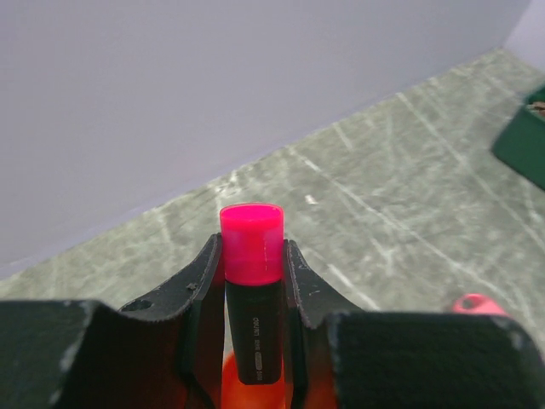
The pink cap @ <252, 226> appears at a camera distance of 13 cm.
Lengthwise, the pink cap @ <252, 226> comes in at around 3 cm.
In camera coordinates, the green divided tray has a depth of 45 cm.
The segment joining the green divided tray @ <519, 146> and the pink cap @ <252, 226> has a length of 48 cm.
